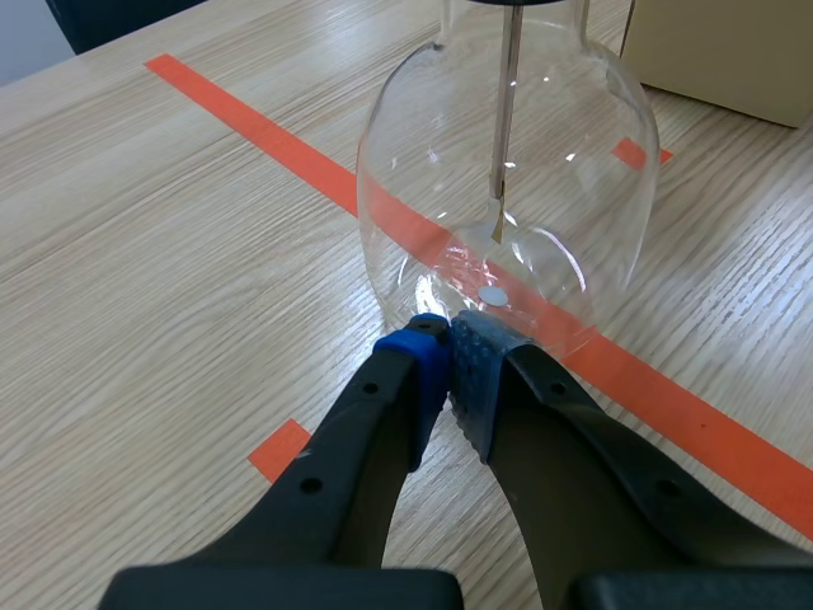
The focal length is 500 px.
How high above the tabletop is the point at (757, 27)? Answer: about 40 mm
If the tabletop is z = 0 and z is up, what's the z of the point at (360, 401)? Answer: about 80 mm
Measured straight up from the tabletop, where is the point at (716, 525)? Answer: about 91 mm
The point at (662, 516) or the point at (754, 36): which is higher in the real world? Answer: the point at (662, 516)
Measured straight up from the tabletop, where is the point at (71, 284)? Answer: about 0 mm
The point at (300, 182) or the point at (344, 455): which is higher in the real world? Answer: the point at (344, 455)
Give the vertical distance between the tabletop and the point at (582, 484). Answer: about 79 mm
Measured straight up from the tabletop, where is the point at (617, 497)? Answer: about 86 mm
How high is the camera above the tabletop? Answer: about 158 mm
